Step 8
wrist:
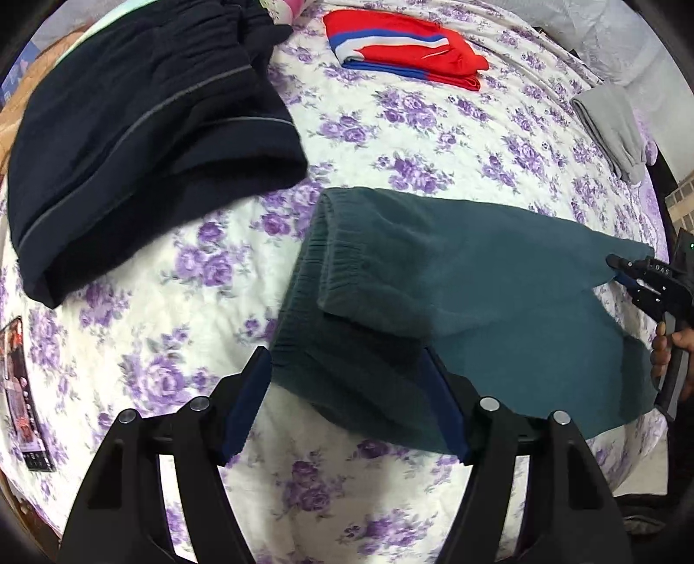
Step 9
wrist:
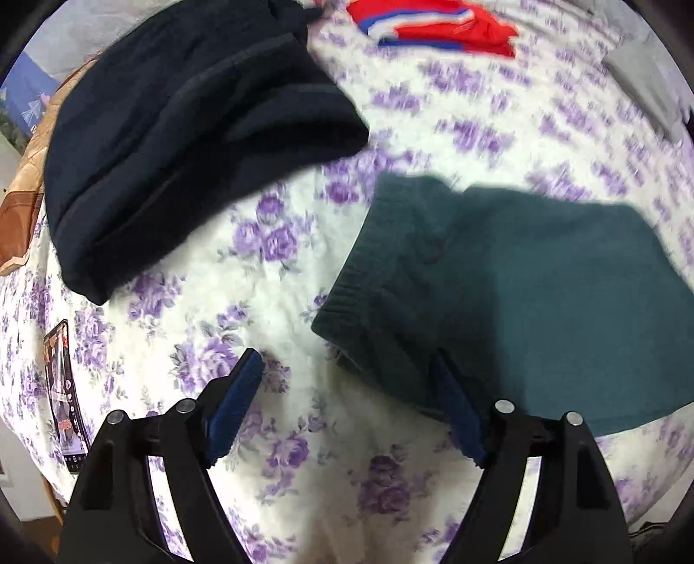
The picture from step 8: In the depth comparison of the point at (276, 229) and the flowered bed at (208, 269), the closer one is the flowered bed at (208, 269).
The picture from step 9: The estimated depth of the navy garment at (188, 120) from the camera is 3.7 inches.
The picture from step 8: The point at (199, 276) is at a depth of 5.8 inches.
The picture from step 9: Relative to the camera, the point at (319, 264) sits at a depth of 5.8 inches.
